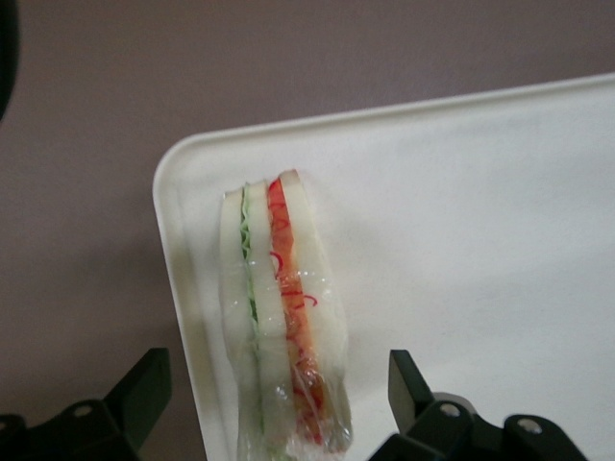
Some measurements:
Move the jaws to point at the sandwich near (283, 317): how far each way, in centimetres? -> right: 0.0, then up: 1.5
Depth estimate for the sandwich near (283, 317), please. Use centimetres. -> 16.7
